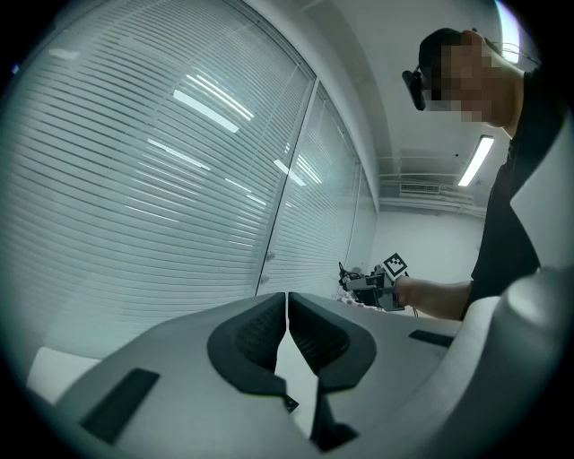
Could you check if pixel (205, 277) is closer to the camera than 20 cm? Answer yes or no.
no

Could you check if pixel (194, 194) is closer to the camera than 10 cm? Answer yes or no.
no

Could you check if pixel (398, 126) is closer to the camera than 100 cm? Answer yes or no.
no

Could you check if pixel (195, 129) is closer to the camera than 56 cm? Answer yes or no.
yes

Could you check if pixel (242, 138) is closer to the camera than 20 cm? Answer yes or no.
no

